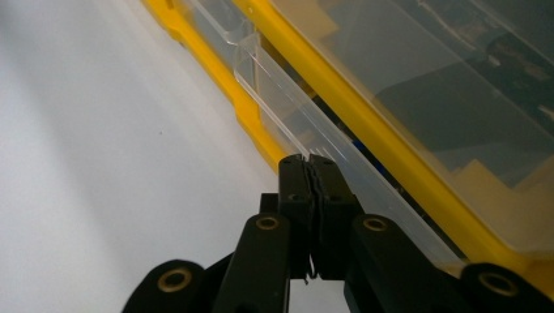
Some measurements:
Depth estimate for the spot at (86, 228), please.
0.189 metres.

What is the distance between the camera and the spot at (15, 131)?
0.213 metres.

How far is the spot at (107, 151) from me, looking through this camera?
0.209 metres.

How much more remote from the camera is the spot at (244, 180) than the spot at (331, 181)?
0.119 metres.

distance camera the spot at (265, 137)
0.190 metres.

Estimate the real-world distance between the spot at (154, 155) and the spot at (107, 151).
0.035 metres.

